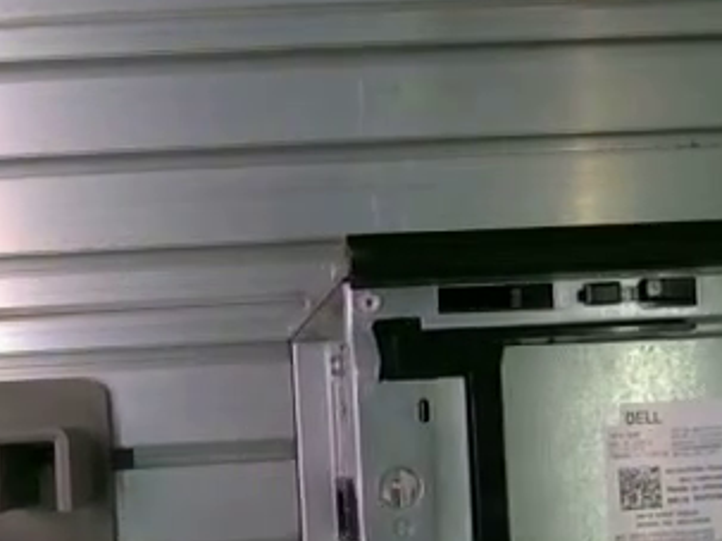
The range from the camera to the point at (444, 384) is 0.213 m.
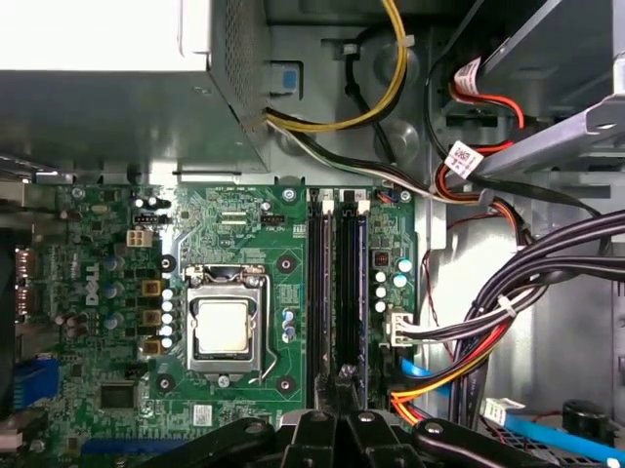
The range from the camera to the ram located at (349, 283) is 0.236 m.
